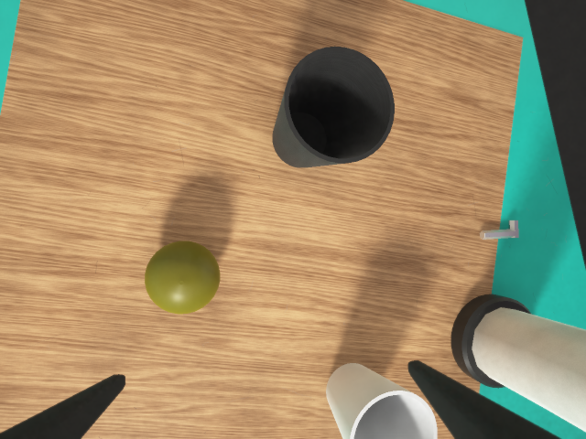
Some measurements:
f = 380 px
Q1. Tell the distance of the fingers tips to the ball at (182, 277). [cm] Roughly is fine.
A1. about 14 cm

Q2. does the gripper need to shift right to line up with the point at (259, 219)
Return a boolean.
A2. false

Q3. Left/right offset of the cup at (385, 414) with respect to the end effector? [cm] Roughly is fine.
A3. 9 cm right

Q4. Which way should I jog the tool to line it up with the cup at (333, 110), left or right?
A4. right

